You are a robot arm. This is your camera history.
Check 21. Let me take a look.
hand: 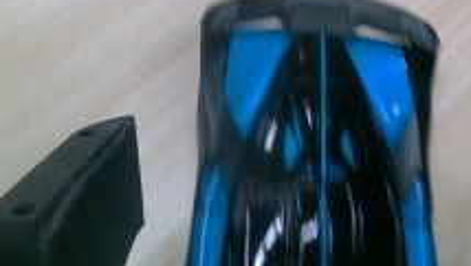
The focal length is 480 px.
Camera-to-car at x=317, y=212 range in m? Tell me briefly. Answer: I'd estimate 0.116 metres.
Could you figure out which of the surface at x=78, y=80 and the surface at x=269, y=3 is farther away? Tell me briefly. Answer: The surface at x=78, y=80 is the farther one.
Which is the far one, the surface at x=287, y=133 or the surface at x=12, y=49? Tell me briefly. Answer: The surface at x=12, y=49.
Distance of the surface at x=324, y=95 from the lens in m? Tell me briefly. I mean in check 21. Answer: The surface at x=324, y=95 sits about 0.128 metres away.
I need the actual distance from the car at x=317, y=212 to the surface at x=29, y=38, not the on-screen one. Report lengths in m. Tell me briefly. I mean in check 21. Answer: About 0.116 metres.
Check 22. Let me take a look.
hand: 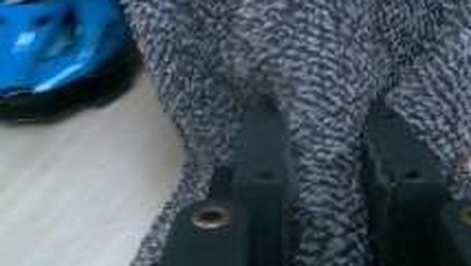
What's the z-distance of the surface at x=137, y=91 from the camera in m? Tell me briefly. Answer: 0.173 metres.
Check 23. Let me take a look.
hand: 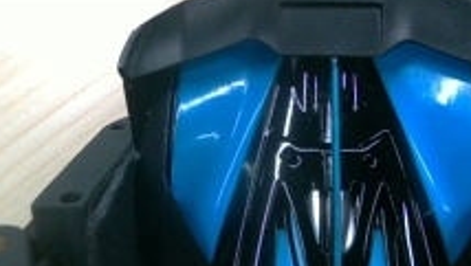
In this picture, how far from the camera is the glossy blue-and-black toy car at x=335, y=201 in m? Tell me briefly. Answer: About 0.073 metres from the camera.
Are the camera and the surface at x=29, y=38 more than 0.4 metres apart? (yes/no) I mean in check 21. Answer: no
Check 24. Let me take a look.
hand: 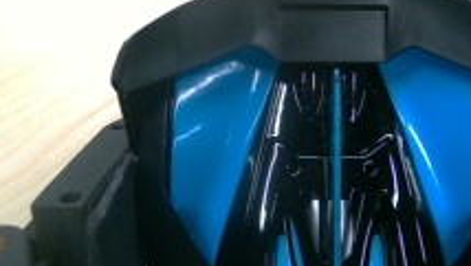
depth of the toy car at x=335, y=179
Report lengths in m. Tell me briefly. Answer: About 0.073 metres.
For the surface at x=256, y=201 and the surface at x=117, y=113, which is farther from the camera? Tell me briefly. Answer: The surface at x=117, y=113 is further away.
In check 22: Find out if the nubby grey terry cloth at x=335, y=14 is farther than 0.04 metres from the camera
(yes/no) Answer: yes
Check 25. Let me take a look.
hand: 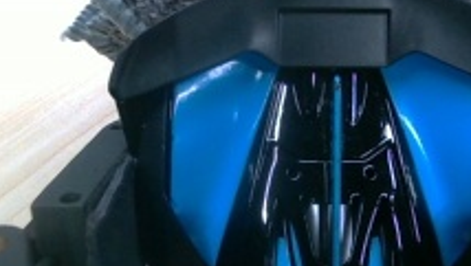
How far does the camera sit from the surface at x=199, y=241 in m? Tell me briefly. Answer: Close to 0.076 metres.
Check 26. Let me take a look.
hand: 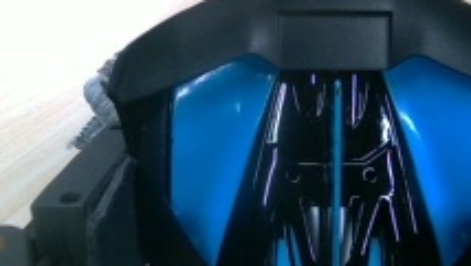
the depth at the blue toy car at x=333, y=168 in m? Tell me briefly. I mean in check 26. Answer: It's 0.075 metres away.
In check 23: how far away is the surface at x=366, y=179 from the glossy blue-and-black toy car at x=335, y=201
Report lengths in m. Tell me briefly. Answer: Roughly 0.006 metres in a straight line.
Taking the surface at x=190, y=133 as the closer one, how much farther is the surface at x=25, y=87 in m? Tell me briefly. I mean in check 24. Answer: Roughly 0.169 metres farther from the camera.
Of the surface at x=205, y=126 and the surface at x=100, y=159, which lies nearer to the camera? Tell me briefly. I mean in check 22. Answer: the surface at x=205, y=126
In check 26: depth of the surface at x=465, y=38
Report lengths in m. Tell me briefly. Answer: 0.069 metres, roughly.
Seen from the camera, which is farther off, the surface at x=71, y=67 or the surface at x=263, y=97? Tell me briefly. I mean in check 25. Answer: The surface at x=71, y=67 is further.
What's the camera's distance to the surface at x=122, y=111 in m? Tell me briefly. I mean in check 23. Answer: About 0.223 metres from the camera.
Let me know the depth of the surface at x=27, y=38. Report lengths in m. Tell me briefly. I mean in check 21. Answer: I'd estimate 0.167 metres.
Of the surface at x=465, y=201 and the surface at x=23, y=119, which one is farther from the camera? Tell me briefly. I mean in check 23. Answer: I'd go with the surface at x=23, y=119.
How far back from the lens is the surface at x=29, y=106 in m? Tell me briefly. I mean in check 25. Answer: 0.249 metres.
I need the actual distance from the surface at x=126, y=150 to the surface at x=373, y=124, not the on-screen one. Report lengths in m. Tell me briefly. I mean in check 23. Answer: Just about 0.040 metres.
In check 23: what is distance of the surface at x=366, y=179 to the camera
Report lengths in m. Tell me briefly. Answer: The depth is 0.073 metres.
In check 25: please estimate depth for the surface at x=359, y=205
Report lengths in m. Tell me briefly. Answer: Estimated at 0.073 metres.
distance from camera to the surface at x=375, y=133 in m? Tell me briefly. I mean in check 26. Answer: Close to 0.073 metres.
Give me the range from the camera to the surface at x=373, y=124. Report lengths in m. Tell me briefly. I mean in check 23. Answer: 0.072 metres or so.
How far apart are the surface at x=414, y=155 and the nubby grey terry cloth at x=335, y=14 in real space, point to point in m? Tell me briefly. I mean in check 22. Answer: Roughly 0.032 metres in a straight line.
